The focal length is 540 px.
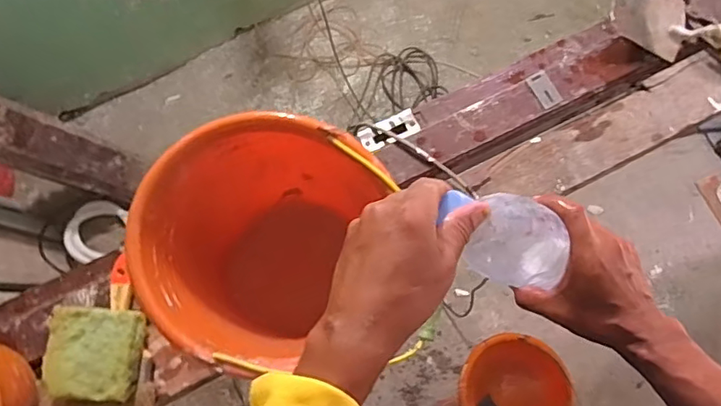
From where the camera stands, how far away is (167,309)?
56.9 cm

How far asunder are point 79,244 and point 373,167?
124.8cm

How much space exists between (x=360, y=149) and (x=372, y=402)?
0.985 m

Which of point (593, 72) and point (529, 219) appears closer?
point (529, 219)

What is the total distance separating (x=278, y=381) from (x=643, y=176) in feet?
4.615

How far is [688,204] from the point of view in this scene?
4.747 feet

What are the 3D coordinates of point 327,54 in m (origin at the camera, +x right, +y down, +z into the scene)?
(-0.091, -0.443, 1.681)

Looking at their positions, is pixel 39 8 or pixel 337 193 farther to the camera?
pixel 39 8

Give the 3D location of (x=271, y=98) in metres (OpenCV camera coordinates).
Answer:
(-0.257, -0.306, 1.669)

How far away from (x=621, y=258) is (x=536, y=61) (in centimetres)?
46.7

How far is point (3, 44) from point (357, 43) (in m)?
0.902

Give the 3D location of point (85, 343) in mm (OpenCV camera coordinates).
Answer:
(-342, 178, 694)

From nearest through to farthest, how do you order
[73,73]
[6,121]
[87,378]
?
[87,378]
[6,121]
[73,73]

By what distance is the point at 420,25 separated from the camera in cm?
172.0

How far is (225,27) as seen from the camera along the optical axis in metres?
1.675

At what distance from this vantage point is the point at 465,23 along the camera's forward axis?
1.669 meters

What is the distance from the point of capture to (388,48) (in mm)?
1682

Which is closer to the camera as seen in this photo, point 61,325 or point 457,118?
point 61,325

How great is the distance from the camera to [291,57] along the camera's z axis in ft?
5.559

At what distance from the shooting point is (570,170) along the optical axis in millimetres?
778

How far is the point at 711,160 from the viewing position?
148.2cm

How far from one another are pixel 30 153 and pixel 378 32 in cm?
99.1

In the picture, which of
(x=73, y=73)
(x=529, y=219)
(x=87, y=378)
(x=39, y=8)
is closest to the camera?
(x=529, y=219)
